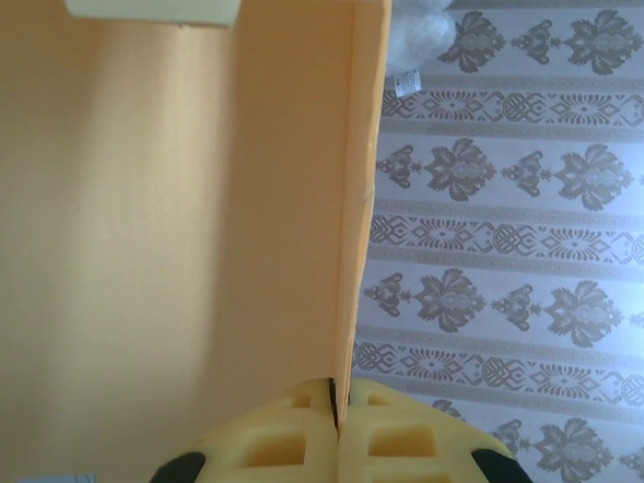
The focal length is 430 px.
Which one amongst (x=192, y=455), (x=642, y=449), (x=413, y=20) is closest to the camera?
(x=192, y=455)

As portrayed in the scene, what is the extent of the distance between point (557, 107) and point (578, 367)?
0.893 ft

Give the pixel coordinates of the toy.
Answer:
(421, 14)

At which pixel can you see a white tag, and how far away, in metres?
(407,81), 0.414 metres

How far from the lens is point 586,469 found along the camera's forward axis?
1.397 ft

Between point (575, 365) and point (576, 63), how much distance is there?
0.315 meters

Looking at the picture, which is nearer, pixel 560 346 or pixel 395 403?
pixel 395 403

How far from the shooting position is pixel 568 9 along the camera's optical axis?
1.449ft

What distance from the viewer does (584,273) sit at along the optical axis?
0.432 m

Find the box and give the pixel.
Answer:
(176,251)

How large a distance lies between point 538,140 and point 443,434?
453mm

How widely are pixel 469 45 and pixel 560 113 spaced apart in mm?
121

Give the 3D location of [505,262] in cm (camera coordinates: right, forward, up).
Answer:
(19.5, 44.7, -2.3)

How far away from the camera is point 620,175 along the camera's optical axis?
0.428m

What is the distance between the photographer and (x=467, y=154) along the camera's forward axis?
45.7 cm

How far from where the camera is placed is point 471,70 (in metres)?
0.459

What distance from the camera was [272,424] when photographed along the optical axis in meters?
0.071

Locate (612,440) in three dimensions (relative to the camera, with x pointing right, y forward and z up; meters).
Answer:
(0.294, 0.422, -0.202)

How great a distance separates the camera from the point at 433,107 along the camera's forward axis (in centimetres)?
46.6

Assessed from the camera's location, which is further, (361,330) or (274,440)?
(361,330)
